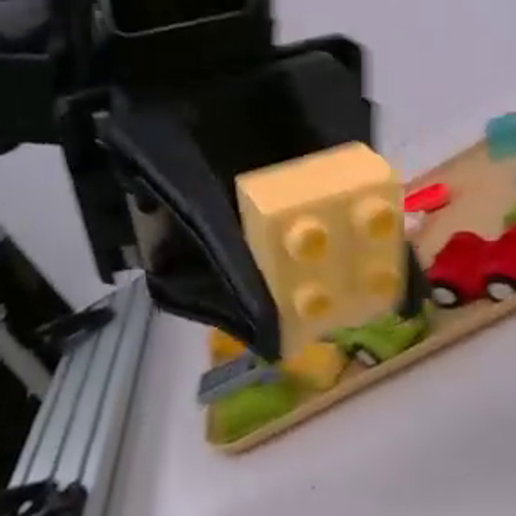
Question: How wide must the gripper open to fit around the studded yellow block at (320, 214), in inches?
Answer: About 1.3 inches.

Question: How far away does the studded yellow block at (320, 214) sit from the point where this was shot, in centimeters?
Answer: About 14.6 centimeters.

